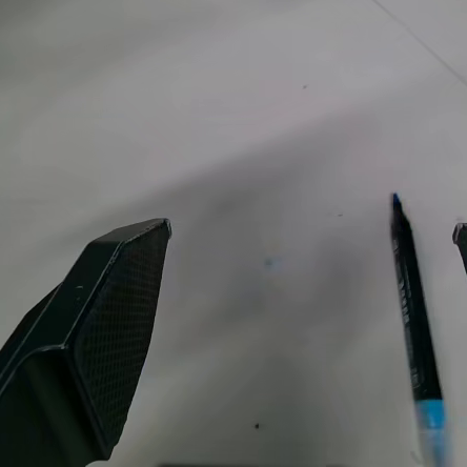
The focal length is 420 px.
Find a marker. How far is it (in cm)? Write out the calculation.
Position in the image: (413, 309)
Edges: (404, 332), (429, 328)
Span in the image = √((429 - 404)² + (332 - 328)²) = 25 px
Real span ≈ 1.2 cm
Depth = focal length × real span / span in the image = 420 × 1.2 / 25 = 20.2 cm
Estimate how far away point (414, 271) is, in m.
0.210
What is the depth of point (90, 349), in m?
0.063
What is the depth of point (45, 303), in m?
0.066
